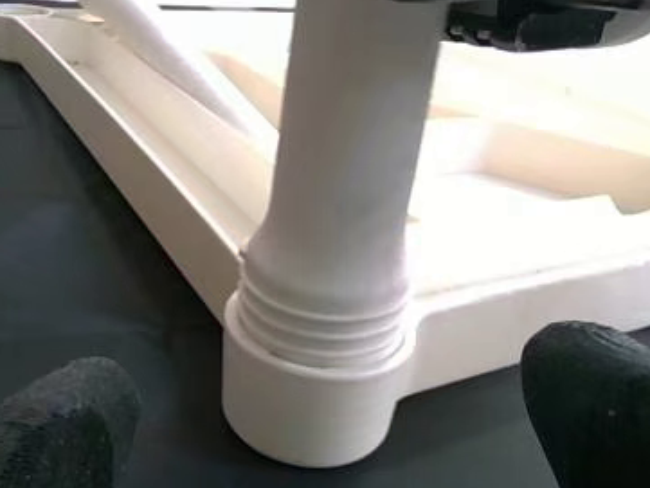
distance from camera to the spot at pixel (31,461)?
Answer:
~7.0 centimeters
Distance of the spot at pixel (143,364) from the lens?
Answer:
~23.7 centimeters
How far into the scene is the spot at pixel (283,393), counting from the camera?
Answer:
~19.0 centimeters
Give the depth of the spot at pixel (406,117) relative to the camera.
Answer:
~16.5 centimeters
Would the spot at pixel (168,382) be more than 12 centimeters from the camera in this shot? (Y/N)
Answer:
Y
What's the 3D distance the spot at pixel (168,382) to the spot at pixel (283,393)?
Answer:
~5.7 centimeters
